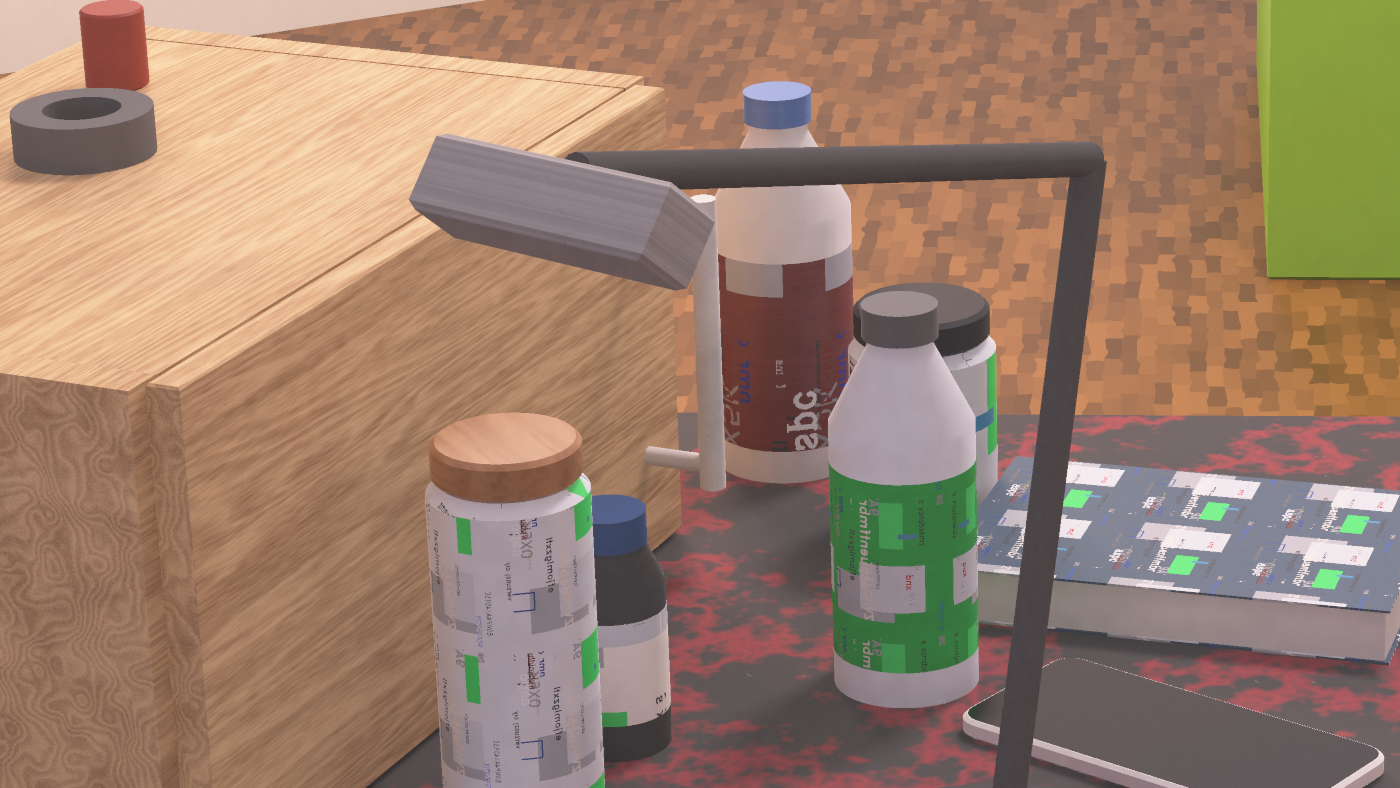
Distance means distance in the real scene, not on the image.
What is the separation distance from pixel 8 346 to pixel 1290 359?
97.48 inches

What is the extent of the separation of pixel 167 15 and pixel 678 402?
1362 millimetres

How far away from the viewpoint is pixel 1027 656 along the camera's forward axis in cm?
147.6

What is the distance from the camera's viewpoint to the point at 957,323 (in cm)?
177.8

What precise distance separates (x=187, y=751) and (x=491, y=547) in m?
0.130

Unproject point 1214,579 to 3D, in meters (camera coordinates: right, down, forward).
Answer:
(0.208, 0.075, 1.714)

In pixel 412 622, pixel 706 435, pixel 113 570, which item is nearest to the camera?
pixel 113 570

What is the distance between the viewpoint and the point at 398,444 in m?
1.599

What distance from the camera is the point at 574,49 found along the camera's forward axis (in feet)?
16.031

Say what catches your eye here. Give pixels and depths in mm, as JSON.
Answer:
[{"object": "cylinder", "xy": [114, 45], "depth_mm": 1782}, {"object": "jar", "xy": [514, 604], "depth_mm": 1519}]

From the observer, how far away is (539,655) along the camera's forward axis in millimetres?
1528

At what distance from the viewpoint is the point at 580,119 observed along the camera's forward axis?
1731mm

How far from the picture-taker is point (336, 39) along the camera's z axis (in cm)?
496.2

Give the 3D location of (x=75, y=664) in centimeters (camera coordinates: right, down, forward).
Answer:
(-22.1, 9.6, 150.1)

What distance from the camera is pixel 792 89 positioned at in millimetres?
1860

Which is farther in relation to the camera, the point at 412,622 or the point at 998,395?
the point at 998,395

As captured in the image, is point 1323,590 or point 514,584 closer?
point 514,584

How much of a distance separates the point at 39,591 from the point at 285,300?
13.8cm
